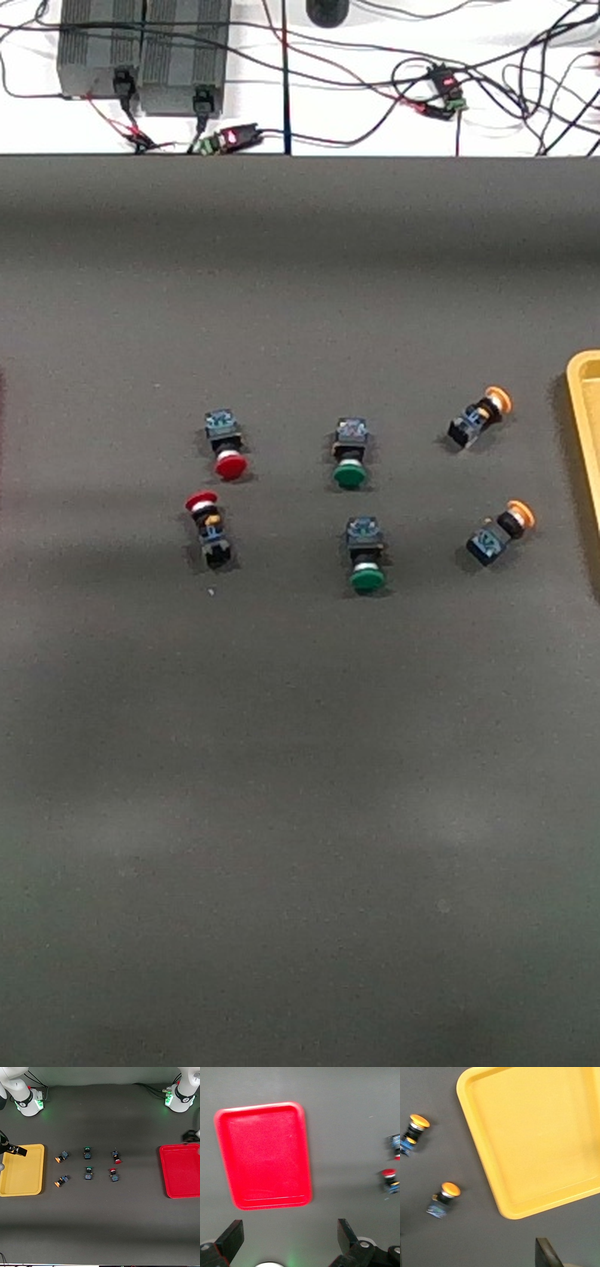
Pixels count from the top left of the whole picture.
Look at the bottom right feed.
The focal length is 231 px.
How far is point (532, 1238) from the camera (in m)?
0.577
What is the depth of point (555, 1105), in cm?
46.5
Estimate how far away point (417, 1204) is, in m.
0.529
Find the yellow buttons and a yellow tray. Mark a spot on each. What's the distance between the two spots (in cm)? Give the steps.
Yellow buttons: at (413, 1132), depth ≈ 44.3 cm
Yellow tray: at (539, 1123), depth ≈ 47.5 cm
Gap in the image plane ≈ 25.2 cm
Depth gap = 47.5 − 44.3 = 3.2 cm
Distance = √(gap in the image plane² + depth gap²) = √(25.2² + 3.2²) = 25.4 cm
